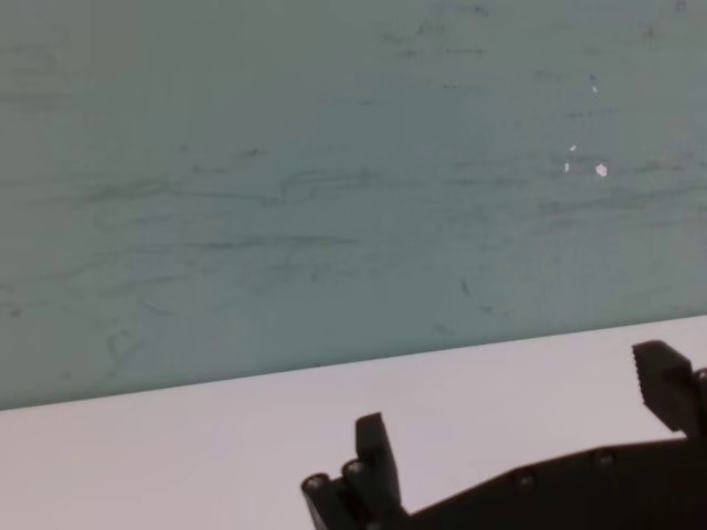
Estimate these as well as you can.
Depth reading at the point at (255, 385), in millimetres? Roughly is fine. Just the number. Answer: 473
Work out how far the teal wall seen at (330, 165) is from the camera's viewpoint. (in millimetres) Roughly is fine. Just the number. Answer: 460
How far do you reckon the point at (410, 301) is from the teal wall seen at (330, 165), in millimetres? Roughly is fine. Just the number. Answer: 118
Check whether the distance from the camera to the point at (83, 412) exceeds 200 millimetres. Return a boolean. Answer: true
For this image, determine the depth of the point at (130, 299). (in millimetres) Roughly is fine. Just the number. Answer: 467
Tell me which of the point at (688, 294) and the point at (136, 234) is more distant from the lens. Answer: point at (688, 294)
